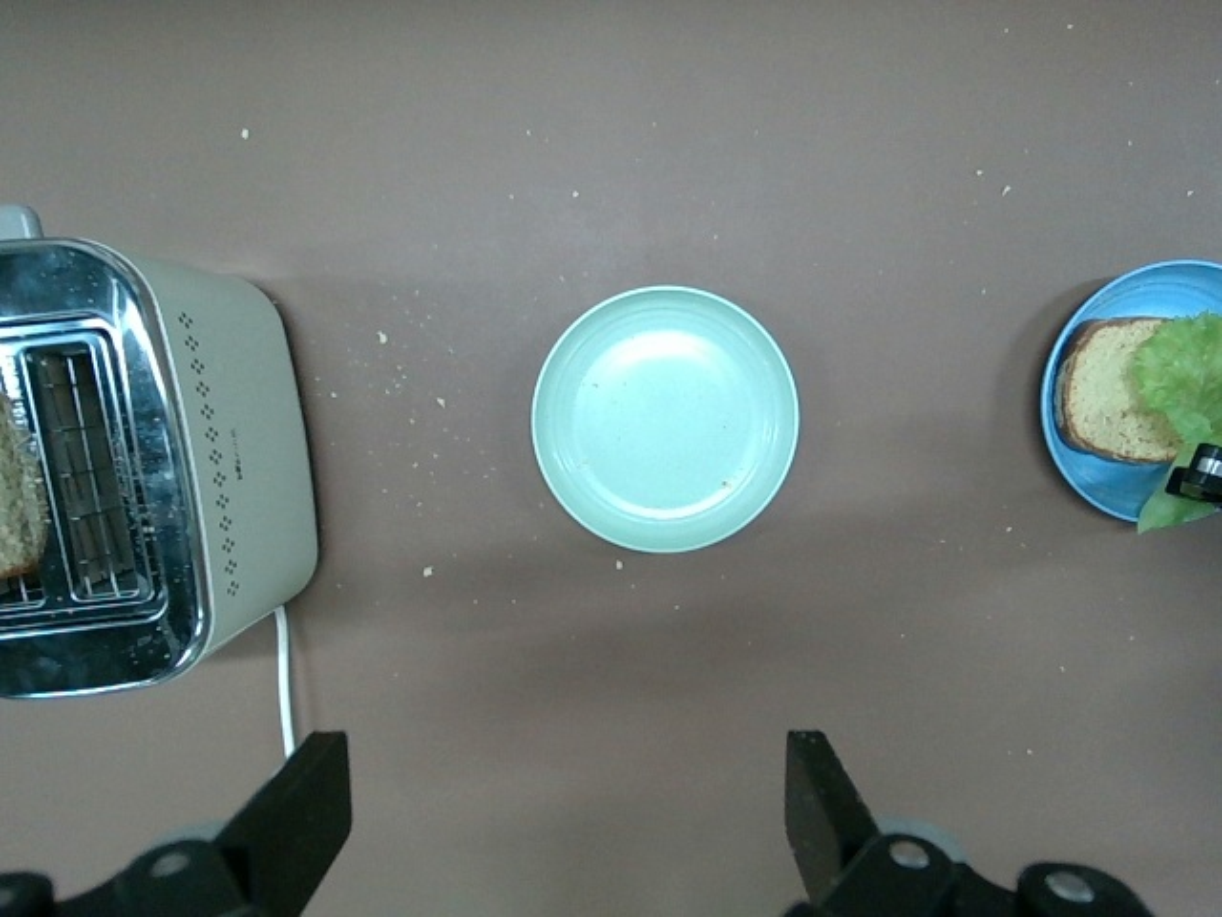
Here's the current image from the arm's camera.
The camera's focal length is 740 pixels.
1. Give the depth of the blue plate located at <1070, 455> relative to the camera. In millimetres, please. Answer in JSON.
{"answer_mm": 567}
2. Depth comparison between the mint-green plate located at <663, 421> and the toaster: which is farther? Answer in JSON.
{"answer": "mint-green plate"}
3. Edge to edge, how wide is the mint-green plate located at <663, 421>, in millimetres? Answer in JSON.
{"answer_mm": 199}
